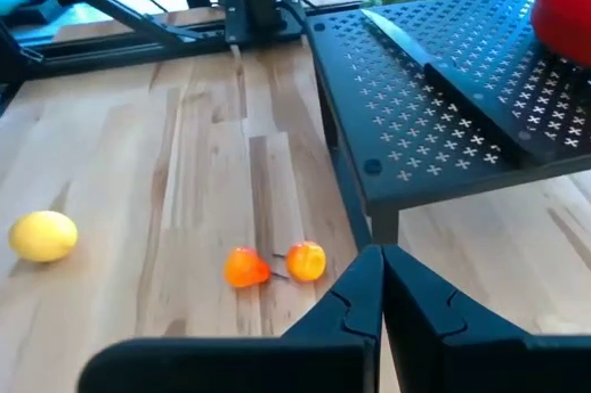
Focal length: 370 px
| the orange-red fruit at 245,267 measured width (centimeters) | 3 |
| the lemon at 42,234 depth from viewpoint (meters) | 0.30 |
